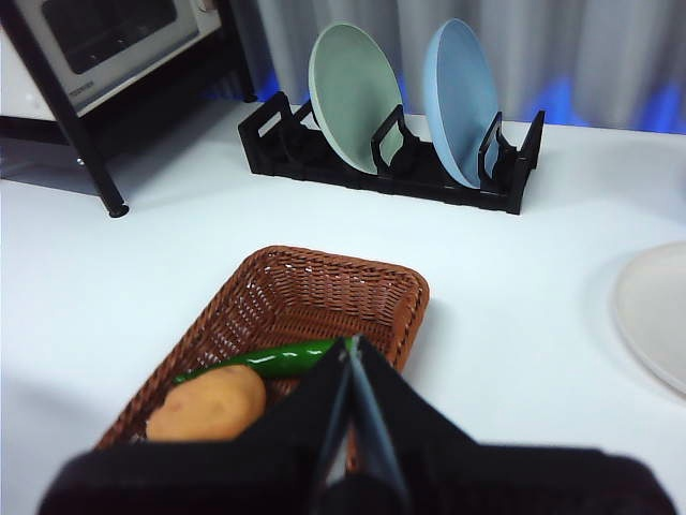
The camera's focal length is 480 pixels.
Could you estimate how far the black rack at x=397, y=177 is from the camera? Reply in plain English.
Close to 65.0 centimetres.
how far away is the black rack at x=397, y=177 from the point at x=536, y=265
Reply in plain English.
Roughly 21.9 centimetres.
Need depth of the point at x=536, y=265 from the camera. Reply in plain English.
About 52.9 centimetres.
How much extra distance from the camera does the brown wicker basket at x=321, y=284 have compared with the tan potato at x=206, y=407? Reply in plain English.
Just about 12.7 centimetres.
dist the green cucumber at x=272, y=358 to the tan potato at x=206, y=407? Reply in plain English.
It comes to 7.6 centimetres.
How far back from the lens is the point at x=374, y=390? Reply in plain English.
The point at x=374, y=390 sits about 9.7 centimetres away.
